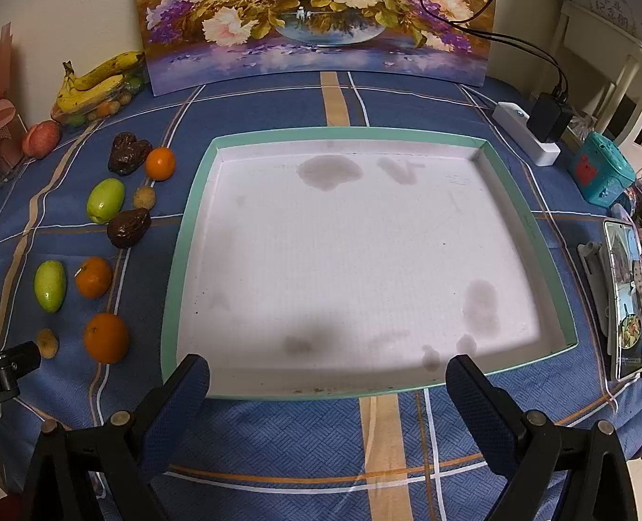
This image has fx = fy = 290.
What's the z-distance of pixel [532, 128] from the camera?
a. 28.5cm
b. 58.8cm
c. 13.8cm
a
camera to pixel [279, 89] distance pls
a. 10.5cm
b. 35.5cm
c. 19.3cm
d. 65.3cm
b
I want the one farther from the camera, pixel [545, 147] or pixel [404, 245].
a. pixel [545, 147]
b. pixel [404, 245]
a
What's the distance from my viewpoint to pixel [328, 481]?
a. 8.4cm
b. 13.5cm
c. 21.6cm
b
